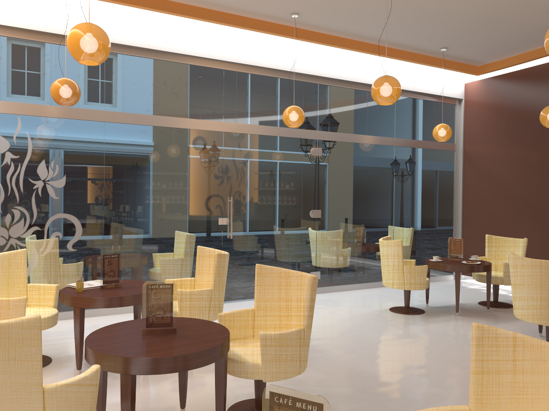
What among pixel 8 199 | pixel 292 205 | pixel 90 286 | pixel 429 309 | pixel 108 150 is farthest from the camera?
pixel 292 205

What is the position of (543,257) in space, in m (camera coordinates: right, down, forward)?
(4.39, 0.84, 7.76)

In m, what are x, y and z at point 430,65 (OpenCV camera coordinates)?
(2.68, -2.40, 8.15)

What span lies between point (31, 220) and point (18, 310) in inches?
78.7

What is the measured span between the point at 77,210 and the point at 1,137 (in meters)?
1.19

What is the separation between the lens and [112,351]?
262 cm

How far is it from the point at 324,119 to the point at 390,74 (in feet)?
5.21

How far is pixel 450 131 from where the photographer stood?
298 inches

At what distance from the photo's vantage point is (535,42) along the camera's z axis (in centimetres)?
732

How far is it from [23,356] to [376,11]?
576 centimetres

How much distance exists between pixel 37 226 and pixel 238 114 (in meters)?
3.09

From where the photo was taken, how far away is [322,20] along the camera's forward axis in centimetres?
654

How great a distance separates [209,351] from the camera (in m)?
2.70

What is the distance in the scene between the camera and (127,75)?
6.22 metres

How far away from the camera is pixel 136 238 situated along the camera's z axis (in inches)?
249

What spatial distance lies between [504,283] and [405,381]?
345 cm

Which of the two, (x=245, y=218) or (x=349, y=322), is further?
(x=245, y=218)

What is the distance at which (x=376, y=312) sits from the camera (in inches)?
254

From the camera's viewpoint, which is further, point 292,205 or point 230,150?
point 292,205

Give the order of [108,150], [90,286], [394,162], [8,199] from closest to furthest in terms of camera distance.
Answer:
[90,286] < [8,199] < [108,150] < [394,162]

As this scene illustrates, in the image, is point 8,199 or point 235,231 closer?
point 8,199

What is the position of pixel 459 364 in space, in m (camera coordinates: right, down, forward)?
(1.73, 1.49, 4.46)

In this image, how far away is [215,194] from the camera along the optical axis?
6.84 m
